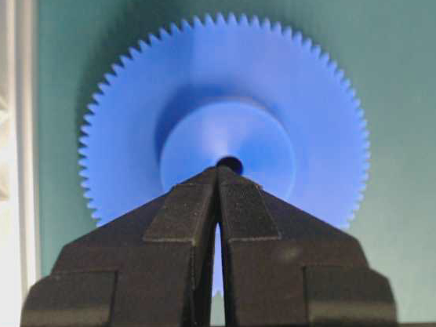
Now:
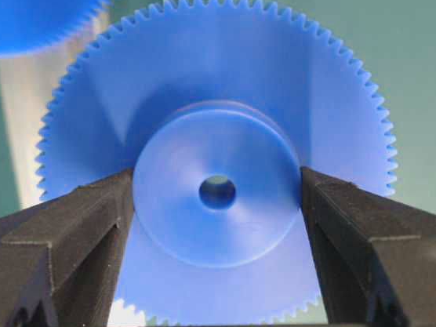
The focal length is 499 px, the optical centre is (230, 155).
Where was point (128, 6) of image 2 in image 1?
out of view
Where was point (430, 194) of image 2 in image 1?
out of view
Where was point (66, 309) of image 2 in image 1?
on the gripper
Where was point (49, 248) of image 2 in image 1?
on the gripper
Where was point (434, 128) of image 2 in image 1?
out of view
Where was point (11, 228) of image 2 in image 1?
on the gripper
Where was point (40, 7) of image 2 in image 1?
out of view
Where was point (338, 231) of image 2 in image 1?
on the gripper
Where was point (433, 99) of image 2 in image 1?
out of view
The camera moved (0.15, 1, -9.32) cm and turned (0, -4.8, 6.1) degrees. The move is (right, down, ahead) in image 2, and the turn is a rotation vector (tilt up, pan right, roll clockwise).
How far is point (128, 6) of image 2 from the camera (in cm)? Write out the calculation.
Match in image 1: out of view, so can't triangulate
Estimated depth ≈ 30.7 cm
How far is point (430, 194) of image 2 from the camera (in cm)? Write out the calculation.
Match in image 1: out of view, so can't triangulate
Estimated depth ≈ 33.8 cm
